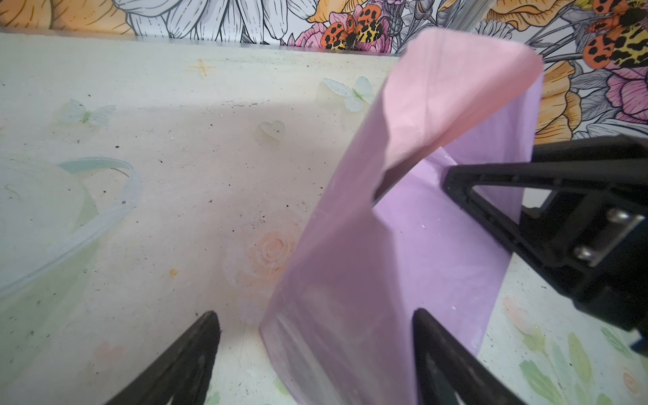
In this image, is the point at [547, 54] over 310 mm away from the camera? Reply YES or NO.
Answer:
YES
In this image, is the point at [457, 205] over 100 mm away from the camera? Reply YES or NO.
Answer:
YES
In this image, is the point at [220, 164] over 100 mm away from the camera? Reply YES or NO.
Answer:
YES
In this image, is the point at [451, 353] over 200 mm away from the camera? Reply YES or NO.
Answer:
NO
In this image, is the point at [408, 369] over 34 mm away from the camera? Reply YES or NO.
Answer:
YES
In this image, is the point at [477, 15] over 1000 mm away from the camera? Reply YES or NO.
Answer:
NO
